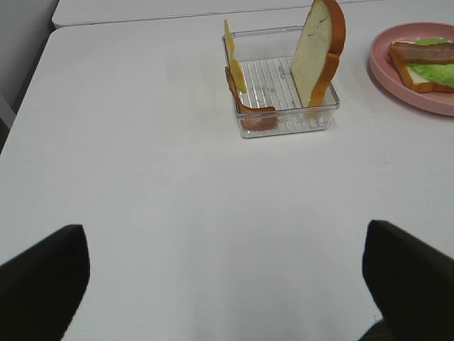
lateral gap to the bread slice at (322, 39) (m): 0.126 right
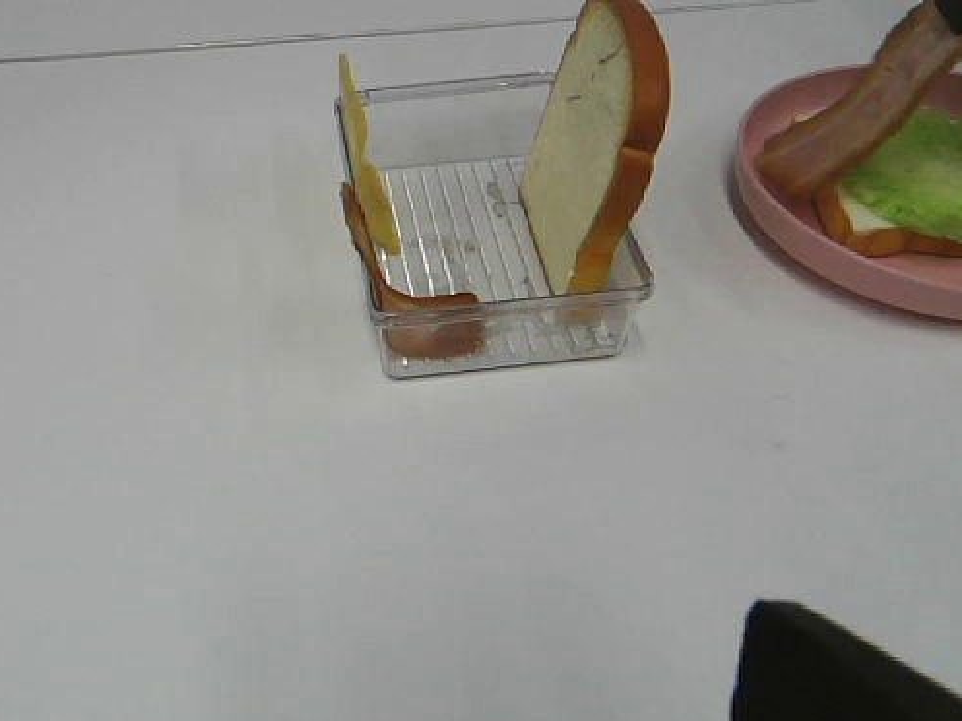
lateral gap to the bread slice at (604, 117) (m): 0.120 right
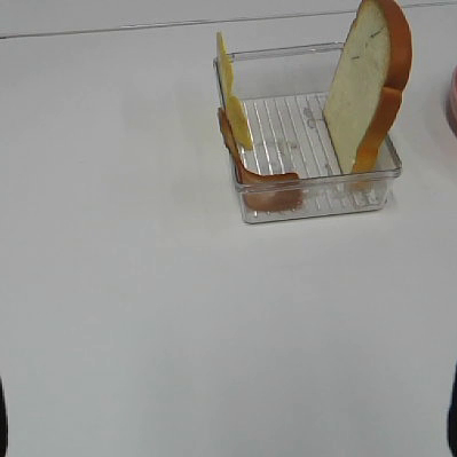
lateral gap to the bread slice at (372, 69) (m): 0.120 right
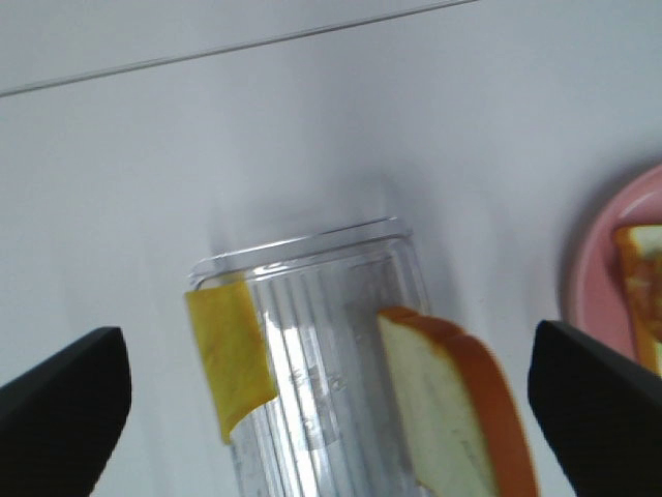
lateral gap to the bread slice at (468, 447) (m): 0.060 right
